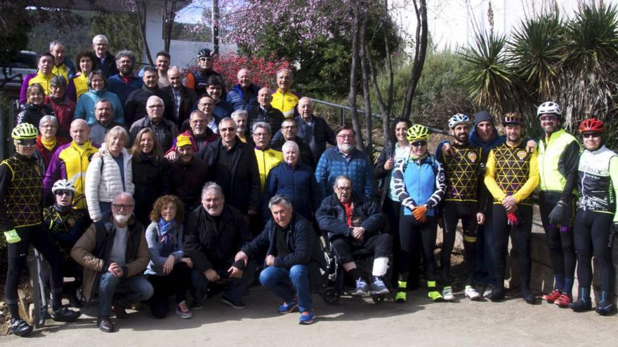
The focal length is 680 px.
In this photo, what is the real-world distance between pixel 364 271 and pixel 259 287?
139 cm

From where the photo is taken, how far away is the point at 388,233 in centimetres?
732

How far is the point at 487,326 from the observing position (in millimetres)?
6113

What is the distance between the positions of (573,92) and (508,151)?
2.67m

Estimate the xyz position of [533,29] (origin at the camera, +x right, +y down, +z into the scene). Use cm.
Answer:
(314, -203, 950)

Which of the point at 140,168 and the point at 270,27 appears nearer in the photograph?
the point at 140,168

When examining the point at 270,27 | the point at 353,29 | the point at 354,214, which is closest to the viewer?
the point at 354,214

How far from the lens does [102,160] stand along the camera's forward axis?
6488 mm

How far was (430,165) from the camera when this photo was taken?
278 inches

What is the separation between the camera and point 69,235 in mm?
6410

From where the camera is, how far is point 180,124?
8.30 meters

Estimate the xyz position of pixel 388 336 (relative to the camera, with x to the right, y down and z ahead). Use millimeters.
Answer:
(684, 1410, 5867)

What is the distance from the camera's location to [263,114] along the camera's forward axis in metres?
8.26

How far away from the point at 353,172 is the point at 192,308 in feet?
7.18

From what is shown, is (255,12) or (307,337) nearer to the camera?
(307,337)

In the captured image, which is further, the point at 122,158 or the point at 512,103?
the point at 512,103

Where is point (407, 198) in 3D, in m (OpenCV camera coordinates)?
(1.02, 0.25, 6.99)

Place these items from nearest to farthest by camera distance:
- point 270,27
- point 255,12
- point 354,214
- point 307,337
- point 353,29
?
point 307,337 → point 354,214 → point 353,29 → point 255,12 → point 270,27

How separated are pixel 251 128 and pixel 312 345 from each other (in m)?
3.25

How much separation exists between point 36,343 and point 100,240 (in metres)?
1.03

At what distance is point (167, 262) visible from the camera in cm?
643

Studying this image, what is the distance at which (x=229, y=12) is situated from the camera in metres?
14.5

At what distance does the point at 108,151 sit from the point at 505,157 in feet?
13.0
